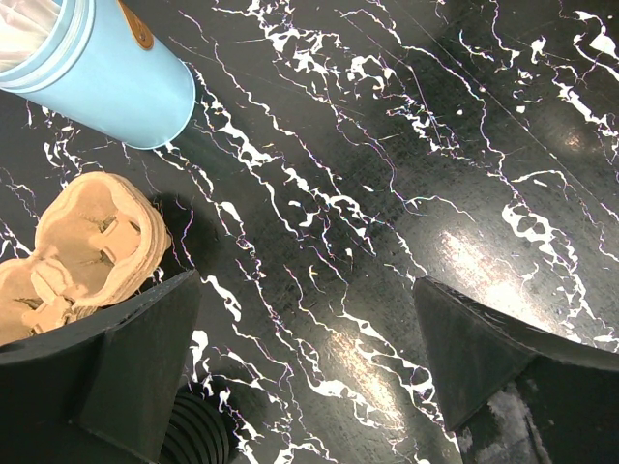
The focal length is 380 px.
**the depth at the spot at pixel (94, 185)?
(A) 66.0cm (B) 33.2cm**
B

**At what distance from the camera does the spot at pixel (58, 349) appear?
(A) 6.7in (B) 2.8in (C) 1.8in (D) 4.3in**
B

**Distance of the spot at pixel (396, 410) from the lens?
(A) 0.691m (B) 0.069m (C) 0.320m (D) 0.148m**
C

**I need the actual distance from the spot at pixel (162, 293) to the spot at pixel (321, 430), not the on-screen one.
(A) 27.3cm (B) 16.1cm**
A

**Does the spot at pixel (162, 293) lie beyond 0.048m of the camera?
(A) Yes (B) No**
A

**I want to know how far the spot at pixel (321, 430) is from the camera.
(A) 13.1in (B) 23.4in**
A

